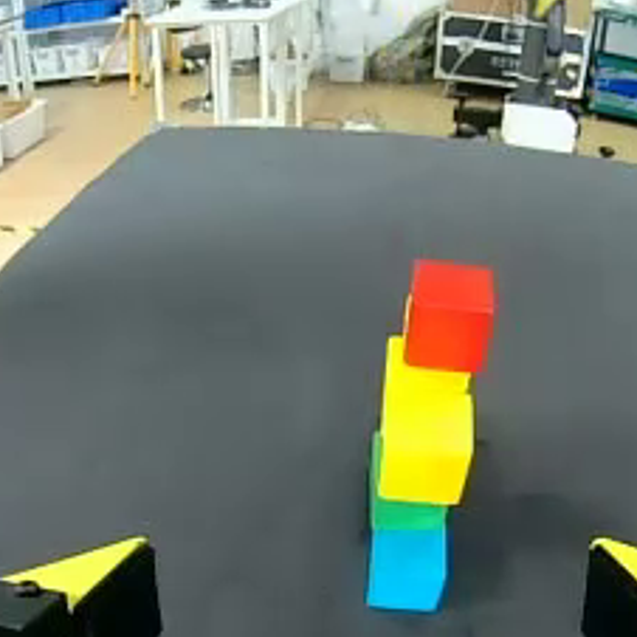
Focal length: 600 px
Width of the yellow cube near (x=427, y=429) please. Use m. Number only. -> 0.031
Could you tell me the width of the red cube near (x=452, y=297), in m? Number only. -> 0.030
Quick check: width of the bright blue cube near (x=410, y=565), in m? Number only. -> 0.030
